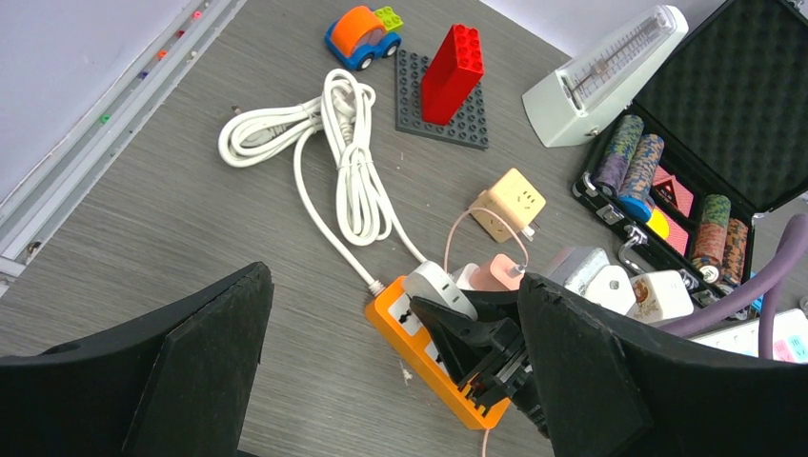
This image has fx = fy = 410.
Along the tool axis, the orange power strip at 405,333 sits beyond the tool tip by 8.7 cm.
To center on the white plug adapter at 428,283, the arm must translate right.
Centering the tool tip on the orange power strip at 405,333 calls for a sideways translation of 0.5 cm right.
